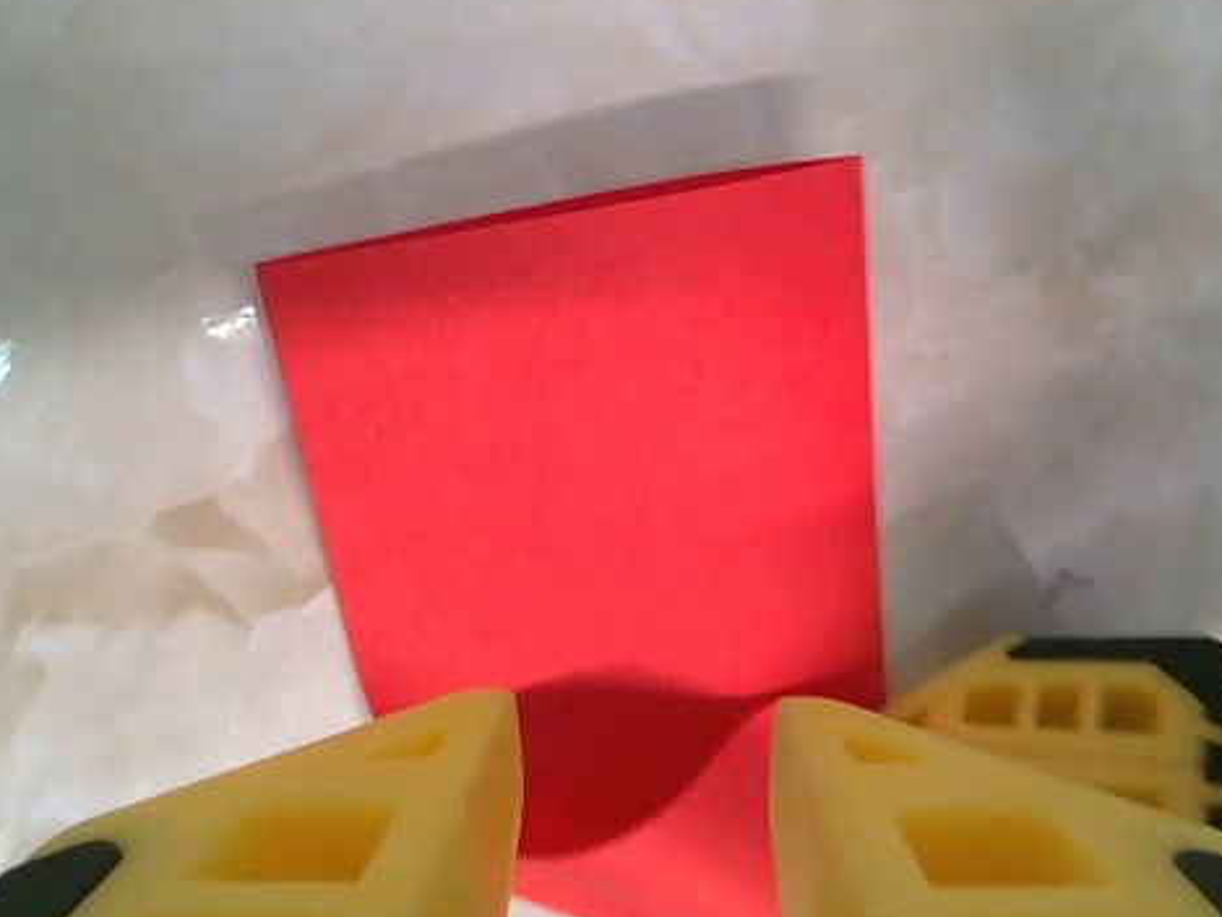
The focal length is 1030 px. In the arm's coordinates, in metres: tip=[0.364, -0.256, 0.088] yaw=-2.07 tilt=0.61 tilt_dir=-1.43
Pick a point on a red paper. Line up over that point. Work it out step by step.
Red paper: at (582, 441)
Where the gripper would land: (423, 552)
Error right in the image ≈ 0.023 m
Error up in the image ≈ 0.017 m
Image right, in the arm's axes = (cos(yaw), sin(yaw)) = (cos(-2.07), sin(-2.07)) = (-0.479, -0.878)
Image up, in the arm's axes = (-sin(yaw), cos(yaw)) = (0.878, -0.479)
Move = error right × image right + error up × image up = 0.023 × (-0.479, -0.878) + 0.017 × (0.878, -0.479) = (0.004, -0.028) m
New position = tip + move = (0.364, -0.256) + (0.004, -0.028) = (0.368, -0.284) m
Length of the move = √(0.004² + (-0.028)²) = 0.028 m
Lined up already (within 0.02 m)? 0.028 ≥ 0.02, so no
